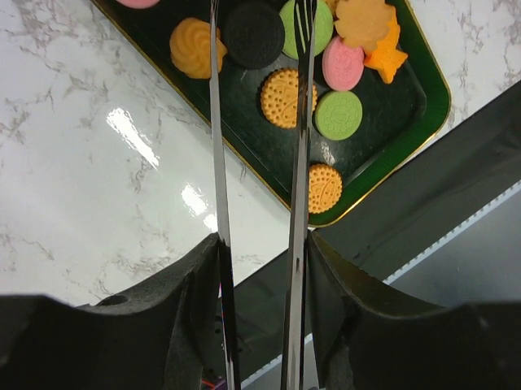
**Going from the bottom of the image toward the top, which do you get to later: the orange cookie at (279, 93) or the dark cookie at (254, 28)? Answer in JSON.**
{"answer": "the dark cookie"}

**Which side of the photo is the gold-rimmed dark green tray at (405, 111) on, right or left? Answer in JSON.**
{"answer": "right"}

**Hit the gold-rimmed dark green tray at (405, 111) sideways toward the farthest side edge of the frame. Which way is that, left or right? Answer in JSON.**
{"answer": "left"}

